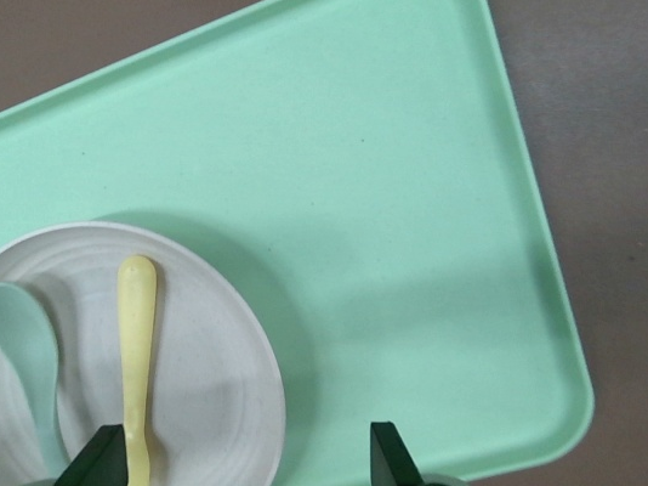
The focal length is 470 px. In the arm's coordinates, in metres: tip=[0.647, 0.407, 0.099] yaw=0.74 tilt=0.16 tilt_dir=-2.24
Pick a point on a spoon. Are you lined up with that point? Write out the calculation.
Spoon: at (16, 320)
Where the gripper would land: (285, 346)
Gap right in the image ~ -0.148 m
Gap up in the image ~ 0.016 m
Image right, in the arm's axes = (cos(yaw), sin(yaw)) = (cos(0.74), sin(0.74)) = (0.738, 0.674)
Image up, in the arm's axes = (-sin(yaw), cos(yaw)) = (-0.674, 0.738)
Move = gap right * image right + gap up * image up = -0.148 * (0.738, 0.674) + 0.016 * (-0.674, 0.738) = (-0.120, -0.088) m
Goal = tip + move = (0.647, 0.407) + (-0.120, -0.088) = (0.527, 0.319) m
Distance to move = sqrt((-0.120)**2 + (-0.088)**2) = 0.149 m
Lined up (within 0.02 m)? 0.149 >= 0.02, so no
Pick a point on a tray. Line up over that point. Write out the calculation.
Tray: at (323, 140)
Where the gripper would land: (285, 346)
Gap right in the image ~ 0.021 m
Gap up in the image ~ 0.111 m
Image right, in the arm's axes = (cos(yaw), sin(yaw)) = (cos(0.74), sin(0.74)) = (0.738, 0.674)
Image up, in the arm's axes = (-sin(yaw), cos(yaw)) = (-0.674, 0.738)
Move = gap right * image right + gap up * image up = 0.021 * (0.738, 0.674) + 0.111 * (-0.674, 0.738) = (-0.059, 0.096) m
Goal = tip + move = (0.647, 0.407) + (-0.059, 0.096) = (0.588, 0.503) m
Distance to move = sqrt((-0.059)**2 + 0.096**2) = 0.113 m
Lined up before moving (within 0.02 m)? 0.113 >= 0.02, so no
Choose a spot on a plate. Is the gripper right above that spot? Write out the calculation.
Plate: at (219, 395)
Where the gripper would land: (285, 346)
Gap right in the image ~ -0.038 m
Gap up in the image ~ -0.030 m
Image right, in the arm's axes = (cos(yaw), sin(yaw)) = (cos(0.74), sin(0.74)) = (0.738, 0.674)
Image up, in the arm's axes = (-sin(yaw), cos(yaw)) = (-0.674, 0.738)
Move = gap right * image right + gap up * image up = -0.038 * (0.738, 0.674) + (-0.030) * (-0.674, 0.738) = (-0.008, -0.048) m
Goal = tip + move = (0.647, 0.407) + (-0.008, -0.048) = (0.639, 0.359) m
Distance to move = sqrt((-0.008)**2 + (-0.048)**2) = 0.049 m
Lined up (within 0.02 m)? 0.049 >= 0.02, so no
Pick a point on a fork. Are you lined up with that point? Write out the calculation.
Fork: at (137, 281)
Where the gripper would land: (285, 346)
Gap right in the image ~ -0.078 m
Gap up in the image ~ 0.038 m
Image right, in the arm's axes = (cos(yaw), sin(yaw)) = (cos(0.74), sin(0.74)) = (0.738, 0.674)
Image up, in the arm's axes = (-sin(yaw), cos(yaw)) = (-0.674, 0.738)
Move = gap right * image right + gap up * image up = -0.078 * (0.738, 0.674) + 0.038 * (-0.674, 0.738) = (-0.083, -0.025) m
Goal = tip + move = (0.647, 0.407) + (-0.083, -0.025) = (0.564, 0.382) m
Distance to move = sqrt((-0.083)**2 + (-0.025)**2) = 0.087 m
Lined up (within 0.02 m)? 0.087 >= 0.02, so no
